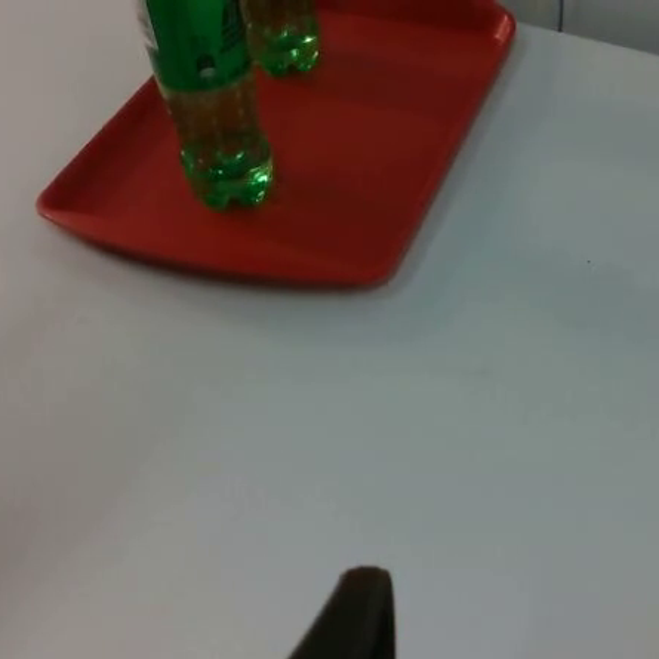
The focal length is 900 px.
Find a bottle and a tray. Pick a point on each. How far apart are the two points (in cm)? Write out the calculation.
Bottle: pixel (194, 37), depth ≈ 53.3 cm
Tray: pixel (366, 132), depth ≈ 68.9 cm
Difference in the image plane ≈ 9.0 cm
Depth difference = 68.9 − 53.3 = 15.6 cm
Distance = √(difference in the image plane² + depth difference²) = √(9.0² + 15.6²) = 18.0 cm
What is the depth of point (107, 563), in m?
0.452
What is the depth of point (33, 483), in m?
0.486
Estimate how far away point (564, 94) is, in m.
0.718
